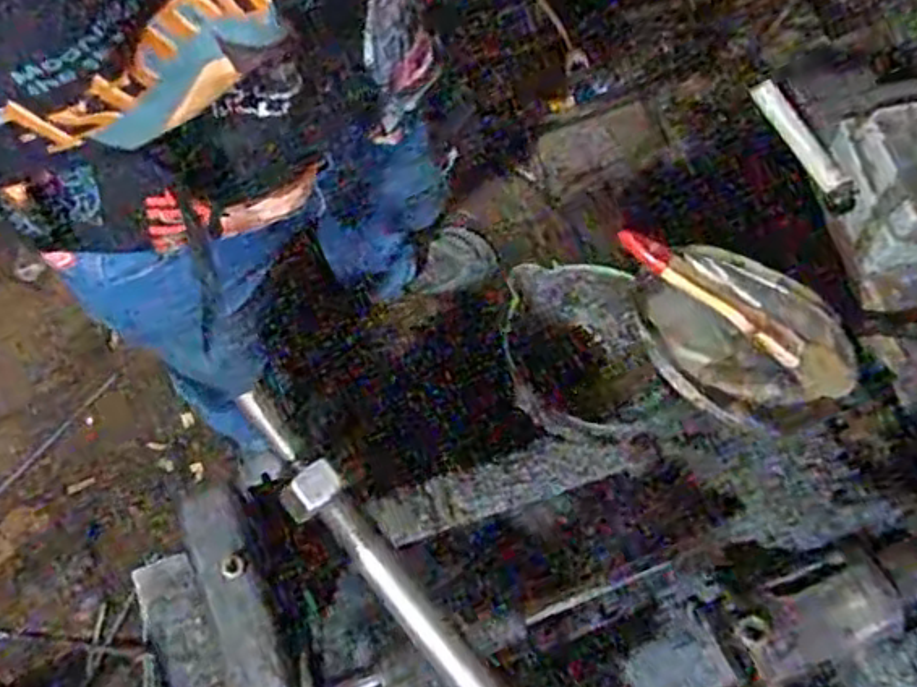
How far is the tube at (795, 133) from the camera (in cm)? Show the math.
Edge pixels: (756, 83), (846, 199)
True size parallel to the image plane ~ 12.3 cm
Size in pixels = sqrt((846 - 756)**2 + (199 - 83)**2) = 147 px
Focal length ~ 900 px
Depth = focal length * true size / size in pixels = 900 * 12.3 / 147 = 75.3 cm
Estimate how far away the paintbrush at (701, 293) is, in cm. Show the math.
Edge pixels: (621, 231), (801, 359)
True size parallel to the image plane ~ 14.9 cm
Size in pixels = sqrt((801 - 621)**2 + (359 - 231)**2) = 221 px
Depth = focal length * true size / size in pixels = 900 * 14.9 / 221 = 60.7 cm
